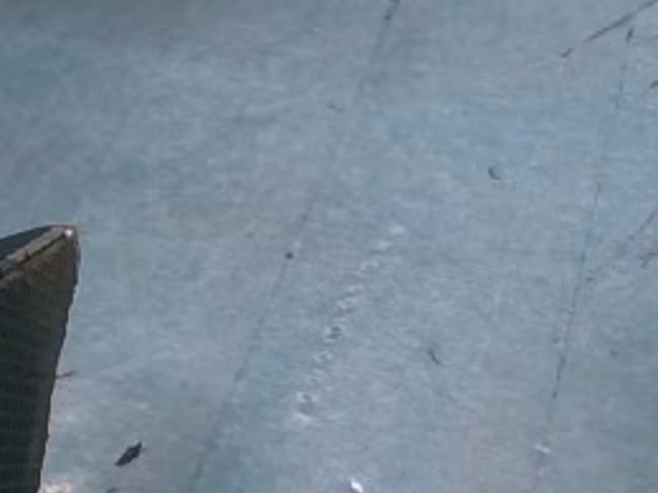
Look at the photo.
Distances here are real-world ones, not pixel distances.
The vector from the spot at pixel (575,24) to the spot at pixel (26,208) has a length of 0.088 meters.
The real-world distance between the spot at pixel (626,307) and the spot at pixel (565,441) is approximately 0.020 meters.
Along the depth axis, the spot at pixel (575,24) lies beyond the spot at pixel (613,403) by 0.034 meters.
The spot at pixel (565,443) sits 0.118 meters from the camera.
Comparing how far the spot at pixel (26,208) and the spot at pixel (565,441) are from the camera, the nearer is the spot at pixel (565,441).
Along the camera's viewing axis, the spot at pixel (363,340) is 0.128 meters out.
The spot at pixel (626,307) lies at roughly 0.127 meters from the camera.
